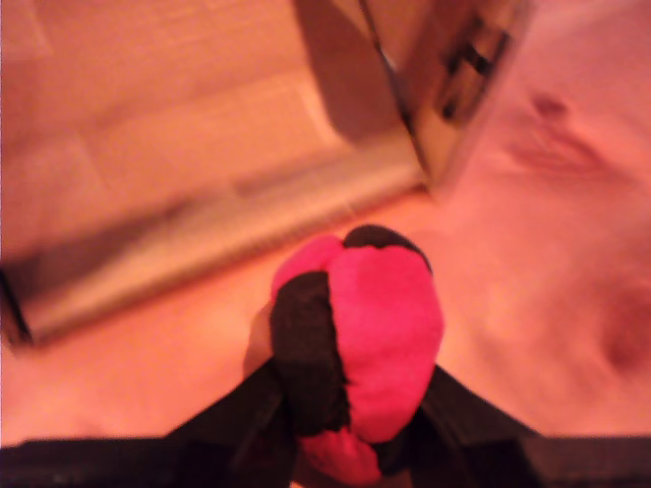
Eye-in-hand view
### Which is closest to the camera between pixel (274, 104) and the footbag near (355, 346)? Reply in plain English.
The footbag near (355, 346).

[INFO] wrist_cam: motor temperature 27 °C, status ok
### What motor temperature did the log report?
27 °C

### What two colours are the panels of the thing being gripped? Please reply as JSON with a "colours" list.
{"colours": ["red", "black"]}

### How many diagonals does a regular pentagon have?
A regular pentagon has five diagonals.

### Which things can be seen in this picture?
I can see a soft stitched ball, two dark gripper fingers, an open cardboard box and the wood-like surface below them.

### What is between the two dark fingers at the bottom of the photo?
A soft, round stitched ball is between the two dark fingers.

